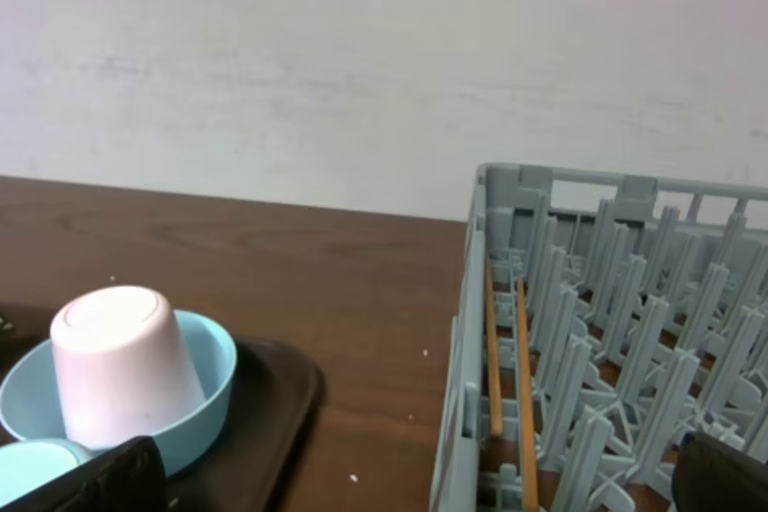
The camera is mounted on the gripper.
The white cup at (125, 370) lies ahead of the gripper tips, along the gripper axis, by 14 cm.
The small pale-blue bowl at (28, 394) lies ahead of the gripper tips, along the gripper axis, by 16 cm.
The lateral correction needed for the white cup at (125, 370) is to the left.
Compared with the jaws, the small pale-blue bowl at (28, 394) is off to the left.
